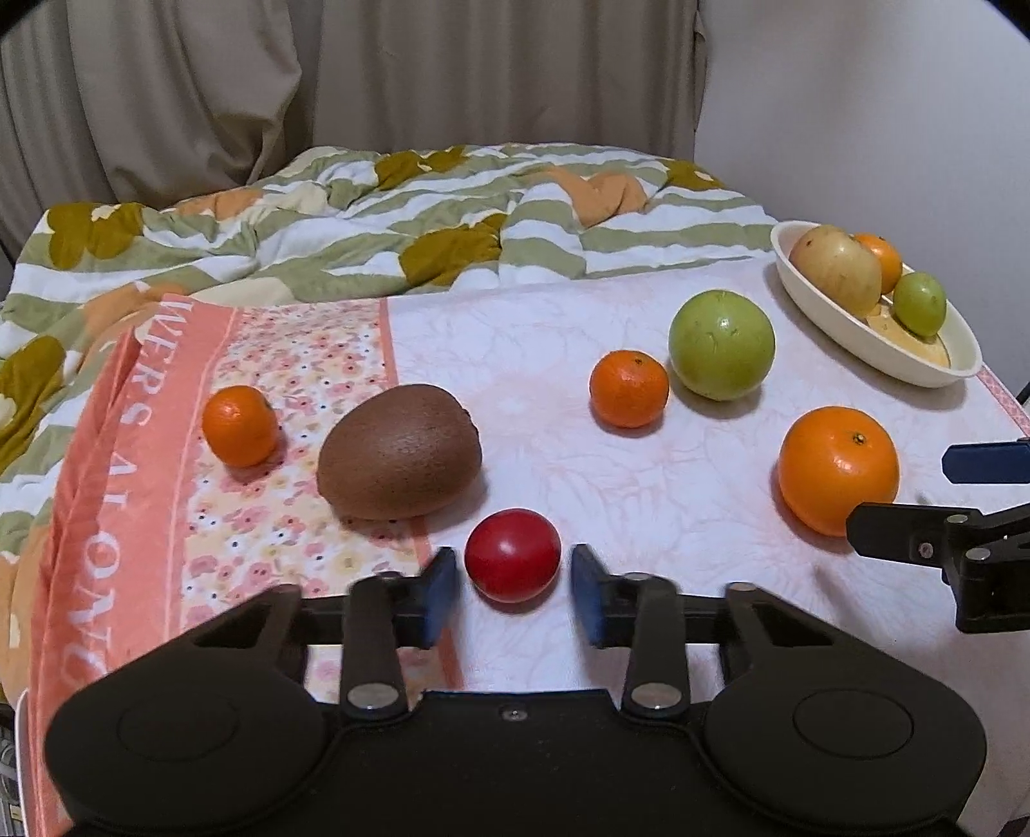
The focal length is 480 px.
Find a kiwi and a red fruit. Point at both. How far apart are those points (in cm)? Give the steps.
Kiwi: pixel (405, 451), depth: about 16.4 cm
Red fruit: pixel (513, 553), depth: about 14.6 cm
Offset in the image plane: about 4.9 cm
Depth offset = 16.4 - 14.6 = 1.8 cm
Straight-line distance = sqrt(offset in the image plane^2 + depth offset^2) = sqrt(4.9^2 + 1.8^2) = 5.2 cm
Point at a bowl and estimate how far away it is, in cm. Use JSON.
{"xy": [849, 332], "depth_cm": 24.1}
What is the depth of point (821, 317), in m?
0.257
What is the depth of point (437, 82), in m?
1.000
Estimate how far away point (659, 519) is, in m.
0.186
